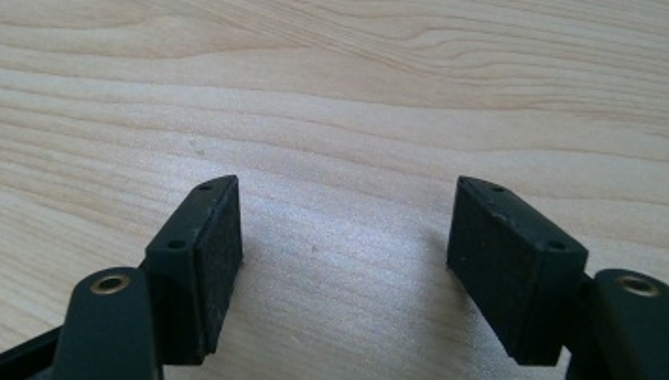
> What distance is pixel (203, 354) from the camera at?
Estimated at 6.8 cm.
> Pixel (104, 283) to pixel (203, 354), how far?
2.0 cm
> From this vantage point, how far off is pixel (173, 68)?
Its depth is about 13.8 cm.
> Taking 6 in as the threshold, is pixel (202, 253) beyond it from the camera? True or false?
False.
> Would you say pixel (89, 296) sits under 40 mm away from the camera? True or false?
False.
